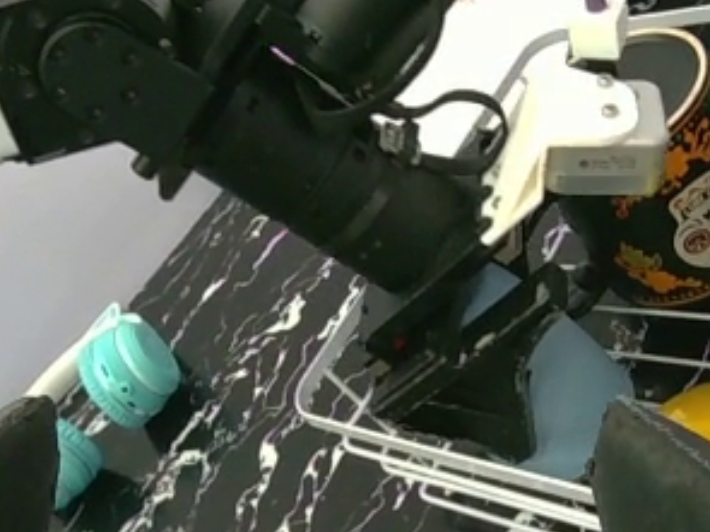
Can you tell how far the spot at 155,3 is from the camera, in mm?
317

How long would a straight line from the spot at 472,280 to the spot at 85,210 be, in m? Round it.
0.63

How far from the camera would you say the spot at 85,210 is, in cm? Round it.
92

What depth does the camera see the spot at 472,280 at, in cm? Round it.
37

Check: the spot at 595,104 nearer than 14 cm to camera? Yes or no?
no

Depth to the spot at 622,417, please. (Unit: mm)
135

